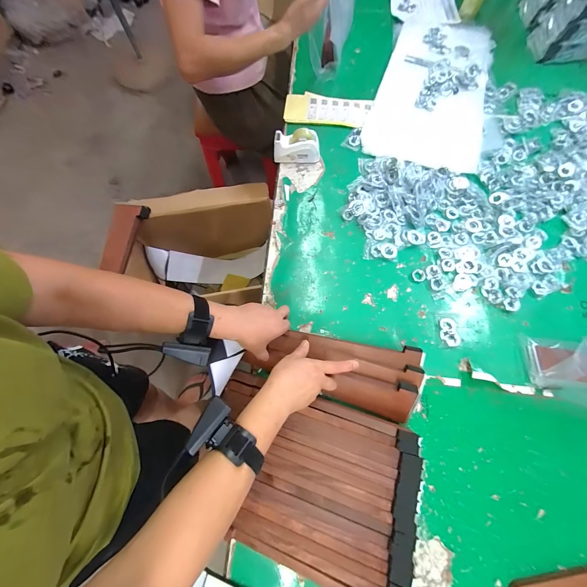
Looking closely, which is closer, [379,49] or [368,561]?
[368,561]

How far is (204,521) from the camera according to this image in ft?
0.88

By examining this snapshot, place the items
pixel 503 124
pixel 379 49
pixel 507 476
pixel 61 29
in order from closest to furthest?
pixel 507 476, pixel 503 124, pixel 379 49, pixel 61 29

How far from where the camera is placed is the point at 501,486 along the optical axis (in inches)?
18.80

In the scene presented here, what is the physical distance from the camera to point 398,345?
0.55m

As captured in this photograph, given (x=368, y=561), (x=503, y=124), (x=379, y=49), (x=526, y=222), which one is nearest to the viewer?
(x=368, y=561)

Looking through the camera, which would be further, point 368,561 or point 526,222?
point 526,222

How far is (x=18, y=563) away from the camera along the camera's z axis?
6.82 inches

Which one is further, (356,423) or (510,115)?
(510,115)

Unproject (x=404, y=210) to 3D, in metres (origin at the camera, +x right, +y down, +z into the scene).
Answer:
(0.262, -0.195, 0.616)

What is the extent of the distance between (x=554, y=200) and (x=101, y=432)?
101.8cm

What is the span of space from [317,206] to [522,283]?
490mm

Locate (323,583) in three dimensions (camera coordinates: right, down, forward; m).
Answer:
(0.046, 0.445, 0.400)

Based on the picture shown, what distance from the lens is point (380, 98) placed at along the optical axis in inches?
29.21

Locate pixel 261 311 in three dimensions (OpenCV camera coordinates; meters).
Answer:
(-0.057, 0.032, 0.465)

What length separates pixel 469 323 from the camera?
0.56 m

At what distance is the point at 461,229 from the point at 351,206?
0.859 ft

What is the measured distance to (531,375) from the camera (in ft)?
1.67

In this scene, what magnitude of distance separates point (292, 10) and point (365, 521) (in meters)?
0.99

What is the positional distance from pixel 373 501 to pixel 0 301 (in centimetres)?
54.9

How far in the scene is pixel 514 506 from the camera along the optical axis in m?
0.47

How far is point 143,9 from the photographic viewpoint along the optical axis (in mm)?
1826

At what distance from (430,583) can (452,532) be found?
87 millimetres
